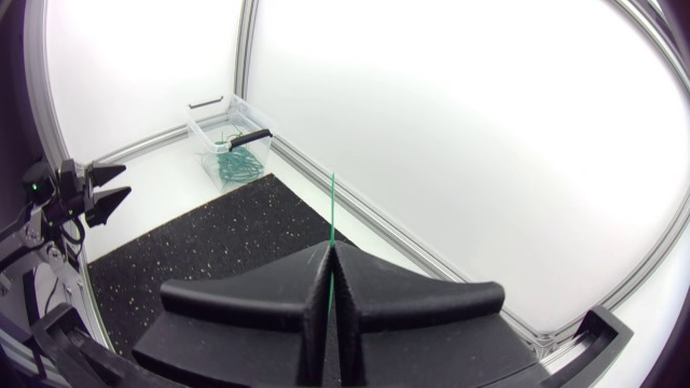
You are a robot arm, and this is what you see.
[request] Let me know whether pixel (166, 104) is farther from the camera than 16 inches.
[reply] yes
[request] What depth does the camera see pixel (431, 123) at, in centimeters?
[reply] 46.5 centimeters
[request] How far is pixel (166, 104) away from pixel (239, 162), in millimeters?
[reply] 377 millimeters
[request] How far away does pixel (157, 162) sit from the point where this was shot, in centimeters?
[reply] 63.2 centimeters
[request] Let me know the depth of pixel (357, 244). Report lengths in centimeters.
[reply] 59.0 centimeters
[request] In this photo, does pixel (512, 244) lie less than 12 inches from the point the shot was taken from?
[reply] no
